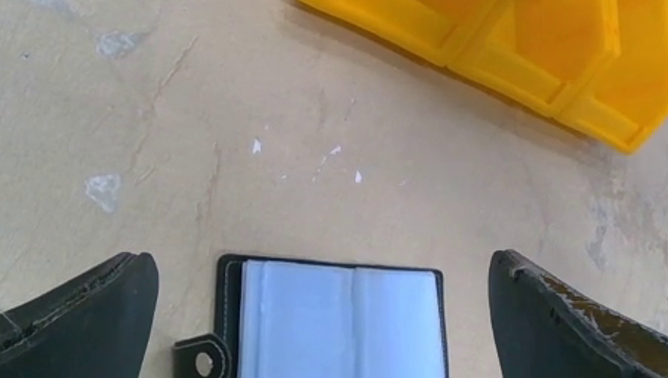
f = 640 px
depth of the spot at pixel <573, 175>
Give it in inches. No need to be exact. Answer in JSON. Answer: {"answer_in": 21}
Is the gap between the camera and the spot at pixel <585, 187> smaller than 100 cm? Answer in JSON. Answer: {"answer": true}
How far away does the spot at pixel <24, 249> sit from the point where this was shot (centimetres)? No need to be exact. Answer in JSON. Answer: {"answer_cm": 26}
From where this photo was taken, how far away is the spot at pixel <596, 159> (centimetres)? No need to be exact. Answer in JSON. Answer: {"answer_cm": 57}
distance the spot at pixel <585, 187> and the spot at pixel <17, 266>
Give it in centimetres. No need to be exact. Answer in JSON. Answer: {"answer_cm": 45}
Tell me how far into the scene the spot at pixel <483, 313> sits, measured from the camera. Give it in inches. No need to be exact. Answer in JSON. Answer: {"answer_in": 17}
